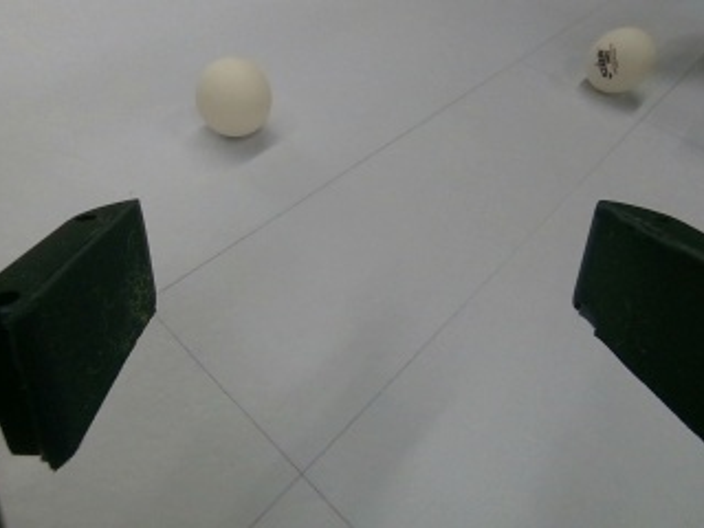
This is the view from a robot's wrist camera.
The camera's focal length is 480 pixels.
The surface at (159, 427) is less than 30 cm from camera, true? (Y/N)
Y
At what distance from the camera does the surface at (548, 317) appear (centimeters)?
It's 20.6 cm away.
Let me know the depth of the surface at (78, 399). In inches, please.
The camera is 2.8 in from the surface at (78, 399).
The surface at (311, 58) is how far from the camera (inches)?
Around 12.6 in.
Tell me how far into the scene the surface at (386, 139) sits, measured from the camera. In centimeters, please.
Looks like 27.3 cm.
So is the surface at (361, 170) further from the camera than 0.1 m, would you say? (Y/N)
Y
